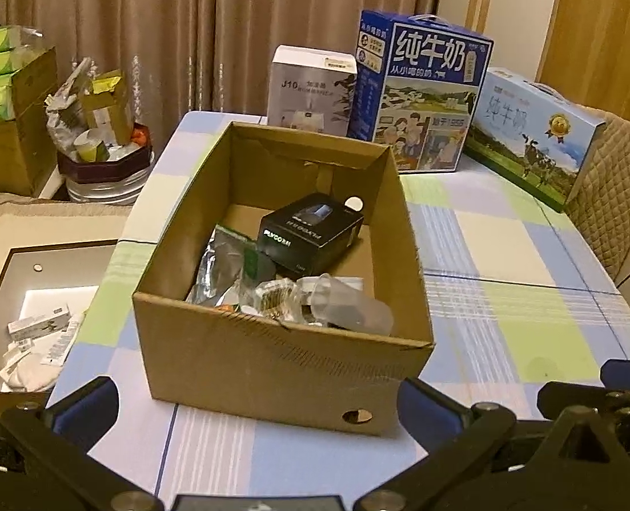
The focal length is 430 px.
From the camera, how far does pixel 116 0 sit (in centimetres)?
135.4

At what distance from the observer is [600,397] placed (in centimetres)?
15.5

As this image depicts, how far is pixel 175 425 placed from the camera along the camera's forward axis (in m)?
0.332

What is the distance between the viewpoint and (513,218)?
0.724 metres

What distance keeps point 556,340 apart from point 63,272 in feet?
2.819

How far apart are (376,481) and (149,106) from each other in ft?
5.742

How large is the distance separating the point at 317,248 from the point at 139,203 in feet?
0.950

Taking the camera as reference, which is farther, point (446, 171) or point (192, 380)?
point (446, 171)

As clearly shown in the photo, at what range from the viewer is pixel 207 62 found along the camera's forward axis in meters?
1.545

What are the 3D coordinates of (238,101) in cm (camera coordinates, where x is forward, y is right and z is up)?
(166.8, -30.3, 64.3)

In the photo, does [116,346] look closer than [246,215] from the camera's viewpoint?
Yes

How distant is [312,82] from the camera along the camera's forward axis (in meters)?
0.635

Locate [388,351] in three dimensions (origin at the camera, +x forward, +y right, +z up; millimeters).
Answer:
(284, 51, -65)

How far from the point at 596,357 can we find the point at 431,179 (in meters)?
0.436

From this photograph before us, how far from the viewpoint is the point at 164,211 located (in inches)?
22.60

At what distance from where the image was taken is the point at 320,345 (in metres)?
0.285

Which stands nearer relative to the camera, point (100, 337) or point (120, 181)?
point (100, 337)
